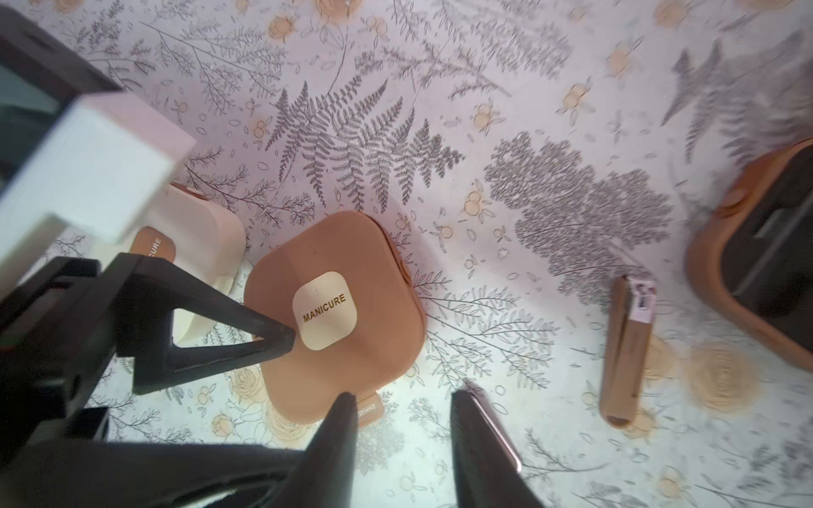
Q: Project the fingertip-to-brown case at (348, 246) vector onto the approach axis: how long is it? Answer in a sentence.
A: Along the tool axis, the brown case at (348, 246) sits beyond the tool tip by 4.3 in.
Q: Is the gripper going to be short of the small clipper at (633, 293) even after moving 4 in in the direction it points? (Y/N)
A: N
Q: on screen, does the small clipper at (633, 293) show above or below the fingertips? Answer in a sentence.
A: In the 2D image, the small clipper at (633, 293) is above the fingertips.
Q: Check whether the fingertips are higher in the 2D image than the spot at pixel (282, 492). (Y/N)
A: Y.
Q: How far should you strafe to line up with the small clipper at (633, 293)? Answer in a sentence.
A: Seen from the wrist camera, the small clipper at (633, 293) is offset from the fingertips by 5.5 in right.
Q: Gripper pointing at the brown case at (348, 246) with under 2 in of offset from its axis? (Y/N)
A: Y
